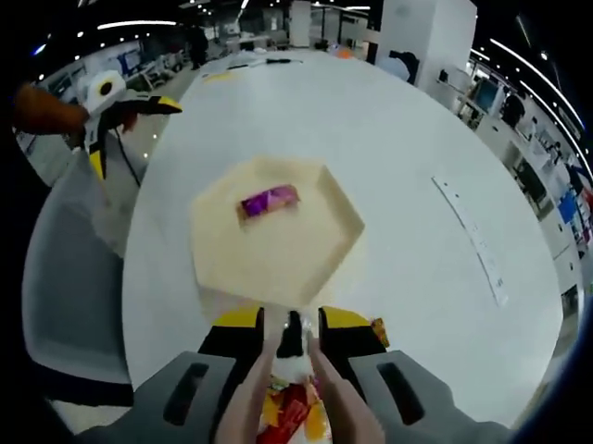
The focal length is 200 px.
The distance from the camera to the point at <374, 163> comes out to 0.33 metres.
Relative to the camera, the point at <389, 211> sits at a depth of 0.27 metres.
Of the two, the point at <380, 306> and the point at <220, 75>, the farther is the point at <220, 75>.
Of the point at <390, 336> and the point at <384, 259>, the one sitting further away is the point at <384, 259>.
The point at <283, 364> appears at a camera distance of 0.17 metres.
